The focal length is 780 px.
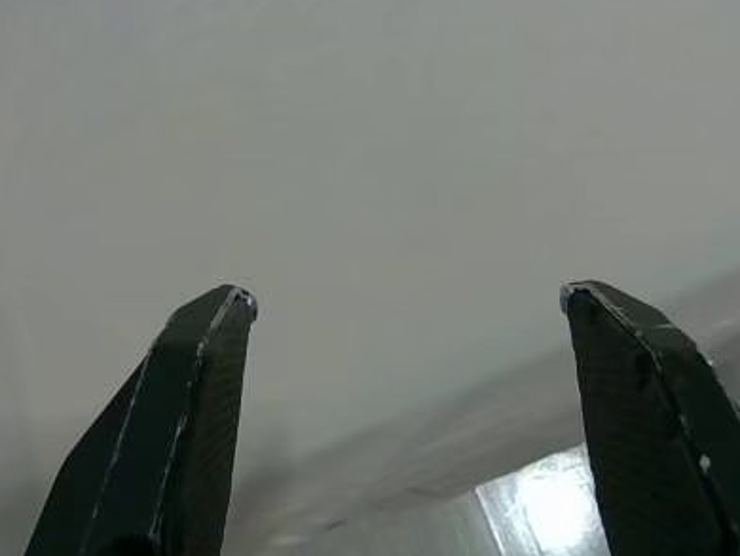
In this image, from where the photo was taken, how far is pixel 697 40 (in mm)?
335

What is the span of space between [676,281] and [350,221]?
133mm

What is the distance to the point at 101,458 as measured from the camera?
7.5 centimetres

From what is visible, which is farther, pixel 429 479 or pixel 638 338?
pixel 429 479

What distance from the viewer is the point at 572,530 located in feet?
2.41

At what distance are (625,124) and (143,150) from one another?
21.1 cm

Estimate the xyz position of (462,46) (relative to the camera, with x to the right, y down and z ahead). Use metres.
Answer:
(0.041, -0.105, 0.341)

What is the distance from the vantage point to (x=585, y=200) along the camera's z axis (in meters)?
0.31

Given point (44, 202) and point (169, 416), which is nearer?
point (169, 416)

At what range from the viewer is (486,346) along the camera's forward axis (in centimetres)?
30.6

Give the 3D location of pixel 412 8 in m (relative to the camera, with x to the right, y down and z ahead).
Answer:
(0.020, -0.126, 0.351)

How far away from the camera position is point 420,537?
2.376ft

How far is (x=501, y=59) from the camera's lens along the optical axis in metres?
0.34

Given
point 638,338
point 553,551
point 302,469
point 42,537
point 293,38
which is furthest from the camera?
point 553,551

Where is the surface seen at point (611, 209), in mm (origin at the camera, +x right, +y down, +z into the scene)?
(98, -28, 312)

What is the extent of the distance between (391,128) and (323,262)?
0.07 metres

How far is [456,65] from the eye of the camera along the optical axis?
33.8 centimetres

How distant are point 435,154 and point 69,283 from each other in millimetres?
167

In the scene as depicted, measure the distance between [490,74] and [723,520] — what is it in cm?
28.8

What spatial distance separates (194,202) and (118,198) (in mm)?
35

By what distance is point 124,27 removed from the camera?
36.4 cm

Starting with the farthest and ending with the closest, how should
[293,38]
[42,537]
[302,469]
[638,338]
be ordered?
[293,38]
[302,469]
[638,338]
[42,537]

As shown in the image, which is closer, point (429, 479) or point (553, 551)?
point (429, 479)
